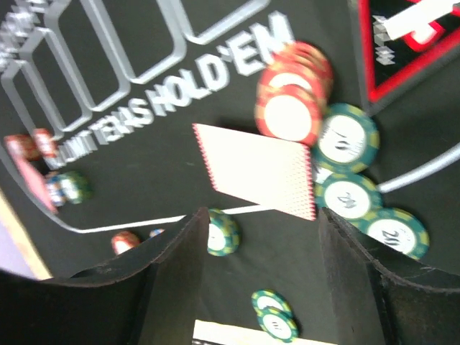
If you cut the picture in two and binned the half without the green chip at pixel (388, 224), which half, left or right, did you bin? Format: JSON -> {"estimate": "left"}
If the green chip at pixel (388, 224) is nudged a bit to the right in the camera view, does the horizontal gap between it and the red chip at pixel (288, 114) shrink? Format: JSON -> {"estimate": "no"}
